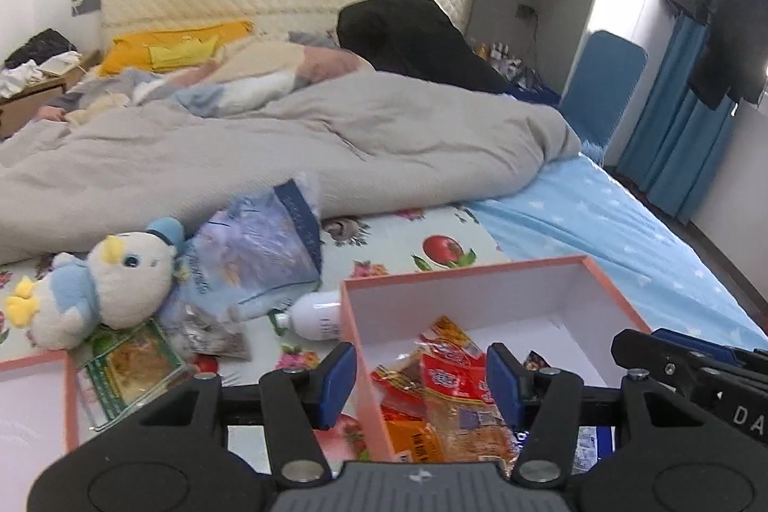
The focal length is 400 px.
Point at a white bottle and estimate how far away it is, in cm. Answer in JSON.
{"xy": [314, 320], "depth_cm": 45.1}
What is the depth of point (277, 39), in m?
1.094
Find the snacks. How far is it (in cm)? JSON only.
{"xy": [449, 404], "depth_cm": 40.9}
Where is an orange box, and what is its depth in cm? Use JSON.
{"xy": [557, 311], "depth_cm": 57.6}
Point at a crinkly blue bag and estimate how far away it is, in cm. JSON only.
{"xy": [262, 254], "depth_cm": 47.1}
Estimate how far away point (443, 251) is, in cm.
65.0
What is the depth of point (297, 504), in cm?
5.0
